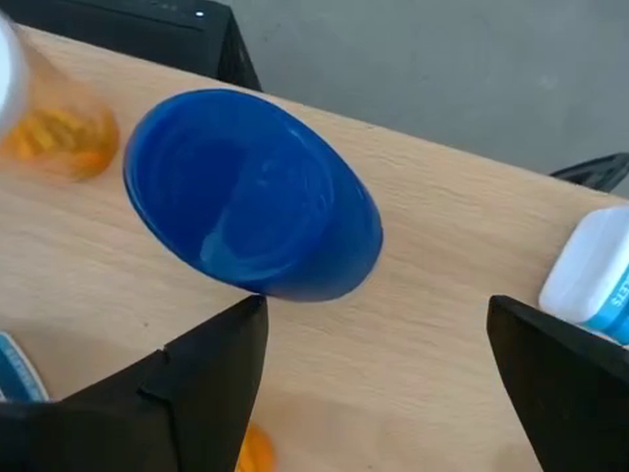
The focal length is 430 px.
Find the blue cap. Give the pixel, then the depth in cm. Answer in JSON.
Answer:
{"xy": [251, 208], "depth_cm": 9.3}

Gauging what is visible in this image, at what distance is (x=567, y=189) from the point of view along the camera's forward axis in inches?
7.07

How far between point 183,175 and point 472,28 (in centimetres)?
132.8

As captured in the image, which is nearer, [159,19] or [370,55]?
[159,19]

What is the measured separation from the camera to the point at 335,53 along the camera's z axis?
1185 mm

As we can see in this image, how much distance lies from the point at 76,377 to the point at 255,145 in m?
0.144

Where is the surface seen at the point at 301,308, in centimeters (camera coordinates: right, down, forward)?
(-0.5, 3.1, 18.2)

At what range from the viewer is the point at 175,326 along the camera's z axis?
0.182 meters

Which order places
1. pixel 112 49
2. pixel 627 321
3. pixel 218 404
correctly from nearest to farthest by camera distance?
1. pixel 218 404
2. pixel 627 321
3. pixel 112 49

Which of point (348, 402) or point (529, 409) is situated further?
point (348, 402)

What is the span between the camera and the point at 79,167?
0.172 meters

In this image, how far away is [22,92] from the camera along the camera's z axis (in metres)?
0.123

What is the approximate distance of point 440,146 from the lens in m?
0.182

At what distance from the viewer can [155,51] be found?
0.684 metres

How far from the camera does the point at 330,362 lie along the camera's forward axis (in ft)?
0.590

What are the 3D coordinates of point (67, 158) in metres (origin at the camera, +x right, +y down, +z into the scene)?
(-0.090, -0.028, 0.161)

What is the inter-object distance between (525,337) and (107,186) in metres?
0.172

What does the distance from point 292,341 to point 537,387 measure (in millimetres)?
114
